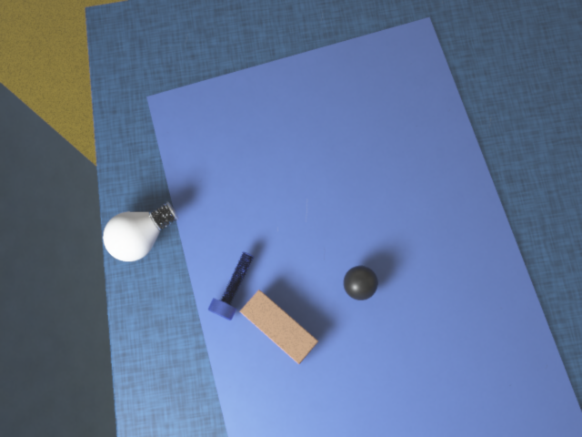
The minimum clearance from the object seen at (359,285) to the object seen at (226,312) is 108 millimetres.
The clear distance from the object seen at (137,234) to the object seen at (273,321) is 127 millimetres.
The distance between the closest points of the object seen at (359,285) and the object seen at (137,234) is 206 millimetres.
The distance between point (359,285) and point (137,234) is 257 millimetres.
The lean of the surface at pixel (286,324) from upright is 90°.
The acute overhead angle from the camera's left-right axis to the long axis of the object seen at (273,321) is 41°.
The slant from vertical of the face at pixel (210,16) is 90°.
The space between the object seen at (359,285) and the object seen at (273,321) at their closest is 62 millimetres.
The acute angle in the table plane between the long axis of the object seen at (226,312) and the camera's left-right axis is 65°.
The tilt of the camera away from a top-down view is 14°.
